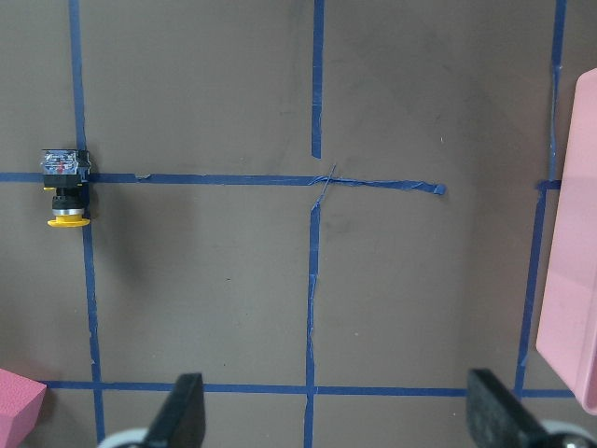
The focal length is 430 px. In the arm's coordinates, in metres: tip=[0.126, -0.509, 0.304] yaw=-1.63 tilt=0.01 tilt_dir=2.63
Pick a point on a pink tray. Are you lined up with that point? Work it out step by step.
Pink tray: pixel (566, 341)
Spot straight below the gripper: (315, 248)
Gap right in the image ~ 0.240 m
Gap up in the image ~ -0.087 m
Image right, in the arm's axes = (cos(yaw), sin(yaw)) = (cos(-1.63), sin(-1.63)) = (-0.059, -0.998)
Image up, in the arm's axes = (-sin(yaw), cos(yaw)) = (0.998, -0.059)
Move = gap right * image right + gap up * image up = 0.240 * (-0.059, -0.998) + (-0.087) * (0.998, -0.059) = (-0.101, -0.234) m
Target = tip + move = (0.126, -0.509) + (-0.101, -0.234) = (0.025, -0.743) m
Length of the move = sqrt((-0.101)**2 + (-0.234)**2) = 0.255 m
Lined up (within 0.02 m)? 0.255 >= 0.02, so no
